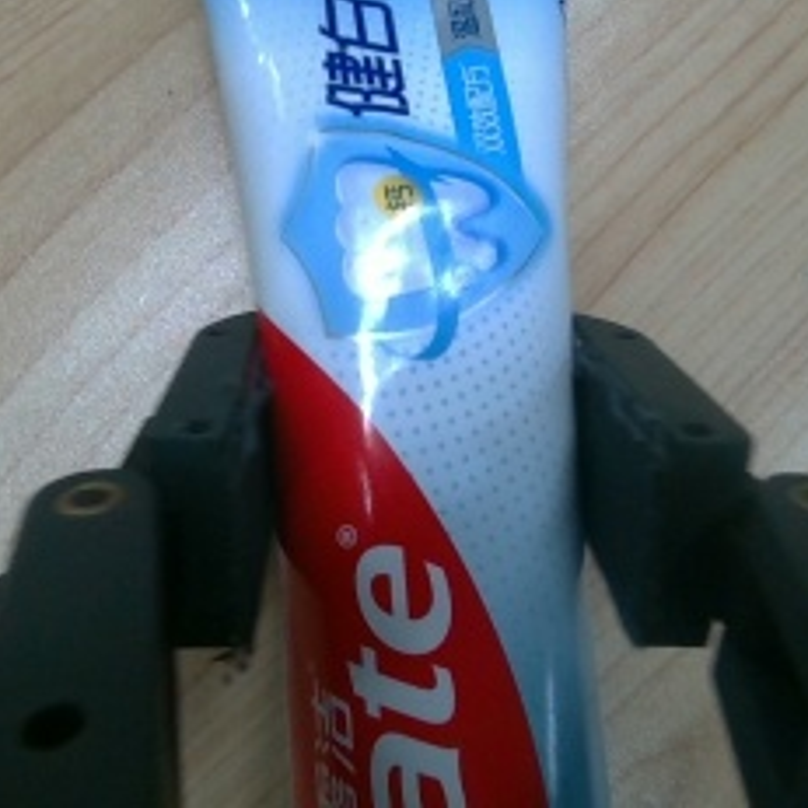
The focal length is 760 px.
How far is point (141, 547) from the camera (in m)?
0.07
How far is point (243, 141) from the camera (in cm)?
8.8
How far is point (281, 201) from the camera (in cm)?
8.4
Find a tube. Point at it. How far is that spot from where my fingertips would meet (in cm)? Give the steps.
Where the fingertips would meet: at (435, 402), depth ≈ 11.2 cm
Tube: at (390, 64), depth ≈ 8.6 cm
Ahead = object depth - fingertip depth = 8.6 - 11.2 = -2.6 cm
Right of the fingertips ≈ -0.7 cm
Down from the fingertips ≈ -3.9 cm
Straight-line distance = √(ahead² + right² + down²) = √((-2.6)² + (-0.7)² + (-3.9)²) = 4.7 cm
